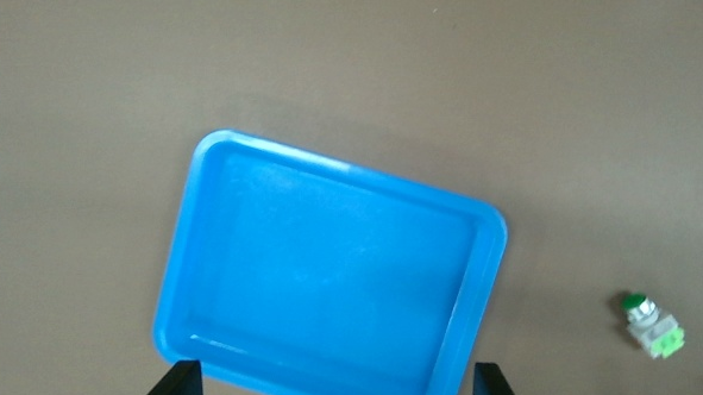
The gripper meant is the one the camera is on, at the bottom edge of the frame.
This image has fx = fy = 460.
end effector lateral offset to the blue tray at (x=327, y=286): 3.3 cm left
approach-axis distance from the fingertips to the blue tray at (x=327, y=286): 34.5 cm
